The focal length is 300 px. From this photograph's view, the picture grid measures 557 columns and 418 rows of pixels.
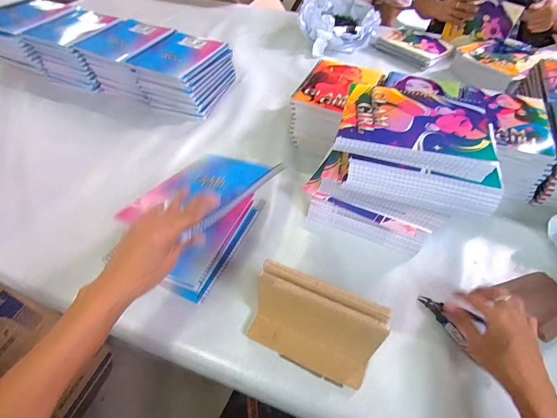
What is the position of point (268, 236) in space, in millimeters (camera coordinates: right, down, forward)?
(-18, 49, 533)

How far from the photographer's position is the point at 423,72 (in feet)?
3.037

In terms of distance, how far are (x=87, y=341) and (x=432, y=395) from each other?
1.329ft

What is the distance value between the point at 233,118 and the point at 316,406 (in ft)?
2.093

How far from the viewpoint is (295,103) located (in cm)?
61.6

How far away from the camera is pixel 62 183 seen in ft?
1.916

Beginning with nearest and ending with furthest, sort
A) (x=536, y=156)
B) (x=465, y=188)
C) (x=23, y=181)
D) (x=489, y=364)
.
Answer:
(x=489, y=364) → (x=465, y=188) → (x=536, y=156) → (x=23, y=181)

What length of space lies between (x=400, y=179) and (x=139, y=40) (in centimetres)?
78.8

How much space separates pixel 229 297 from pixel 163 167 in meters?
0.343

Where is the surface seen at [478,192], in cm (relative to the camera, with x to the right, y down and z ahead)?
(26.3, -2.1, 39.5)

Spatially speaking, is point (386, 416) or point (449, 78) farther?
point (449, 78)

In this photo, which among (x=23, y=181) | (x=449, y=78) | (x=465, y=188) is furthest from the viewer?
(x=449, y=78)

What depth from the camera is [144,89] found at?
2.486 ft

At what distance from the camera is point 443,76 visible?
873mm

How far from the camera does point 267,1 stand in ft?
5.070

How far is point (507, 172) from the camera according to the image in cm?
55.0

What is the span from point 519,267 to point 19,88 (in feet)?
4.188

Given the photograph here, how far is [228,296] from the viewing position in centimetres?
45.6

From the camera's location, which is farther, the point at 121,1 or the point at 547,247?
the point at 121,1

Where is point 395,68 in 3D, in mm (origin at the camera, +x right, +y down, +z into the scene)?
(373, -448, 958)

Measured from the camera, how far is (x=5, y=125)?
0.667 metres

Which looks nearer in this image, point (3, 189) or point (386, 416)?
point (386, 416)

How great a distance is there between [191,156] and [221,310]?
0.369m
